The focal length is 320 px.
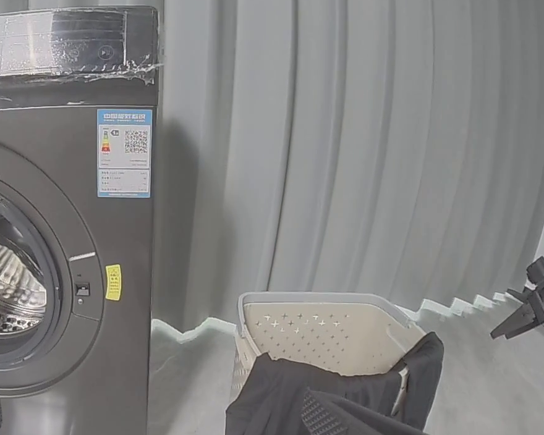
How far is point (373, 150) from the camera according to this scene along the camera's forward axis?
1158 millimetres

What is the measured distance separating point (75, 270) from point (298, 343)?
587 mm

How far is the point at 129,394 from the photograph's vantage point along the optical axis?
0.457 metres

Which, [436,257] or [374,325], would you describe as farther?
[436,257]

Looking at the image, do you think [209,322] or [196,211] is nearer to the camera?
[196,211]

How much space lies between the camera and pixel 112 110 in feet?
1.109

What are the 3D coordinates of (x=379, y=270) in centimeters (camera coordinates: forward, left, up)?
(134.4, -44.2, -20.5)

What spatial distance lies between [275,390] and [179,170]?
67.8 cm

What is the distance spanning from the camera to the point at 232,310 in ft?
3.801

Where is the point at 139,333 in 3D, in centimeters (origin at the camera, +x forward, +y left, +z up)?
(43.1, 18.9, -17.6)

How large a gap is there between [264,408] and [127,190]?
397 mm

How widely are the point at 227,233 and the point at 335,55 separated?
67.6 centimetres

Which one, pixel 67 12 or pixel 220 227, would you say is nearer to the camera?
pixel 67 12

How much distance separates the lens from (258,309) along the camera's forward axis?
733mm

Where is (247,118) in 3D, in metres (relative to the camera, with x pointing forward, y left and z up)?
(1.006, 0.066, 0.308)

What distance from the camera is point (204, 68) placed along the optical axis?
0.858 metres

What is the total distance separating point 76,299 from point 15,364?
17.8 cm

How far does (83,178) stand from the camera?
0.345 metres

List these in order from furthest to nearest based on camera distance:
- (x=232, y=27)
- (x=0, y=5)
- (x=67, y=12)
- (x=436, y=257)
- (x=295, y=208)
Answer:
(x=436, y=257) > (x=295, y=208) > (x=232, y=27) > (x=0, y=5) > (x=67, y=12)

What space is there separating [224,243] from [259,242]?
12.6cm

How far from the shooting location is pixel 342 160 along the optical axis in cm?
118.2

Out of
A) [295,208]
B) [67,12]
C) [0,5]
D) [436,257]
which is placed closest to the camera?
[67,12]

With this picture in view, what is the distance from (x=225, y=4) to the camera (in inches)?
34.10
